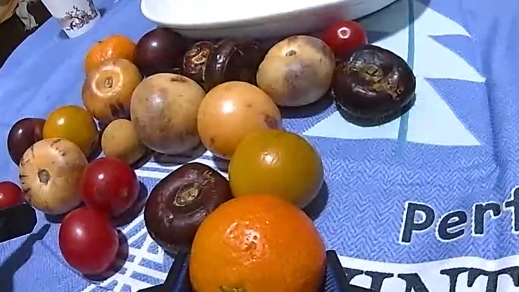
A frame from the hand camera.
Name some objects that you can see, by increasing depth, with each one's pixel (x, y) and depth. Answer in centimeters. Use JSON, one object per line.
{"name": "yellow-green round fruit", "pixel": [282, 164], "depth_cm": 12.7}
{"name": "red cherry tomato", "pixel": [88, 241], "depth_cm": 14.0}
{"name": "dark brown water chestnut", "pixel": [175, 209], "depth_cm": 14.3}
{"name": "light brown potato", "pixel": [230, 112], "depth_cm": 15.6}
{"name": "red cherry tomato", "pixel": [109, 185], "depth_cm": 15.8}
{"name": "dark brown water chestnut", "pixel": [373, 85], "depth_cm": 16.1}
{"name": "light brown potato", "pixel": [164, 107], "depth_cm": 16.6}
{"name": "light brown potato", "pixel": [298, 70], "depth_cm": 16.6}
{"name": "dark brown water chestnut", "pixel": [230, 60], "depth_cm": 17.6}
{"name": "light brown potato", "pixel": [120, 139], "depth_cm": 18.2}
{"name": "red cherry tomato", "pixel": [343, 37], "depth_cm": 18.7}
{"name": "light brown potato", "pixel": [107, 91], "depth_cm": 20.7}
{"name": "dark brown water chestnut", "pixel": [194, 62], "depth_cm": 21.2}
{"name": "dark brown water chestnut", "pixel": [161, 49], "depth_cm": 22.3}

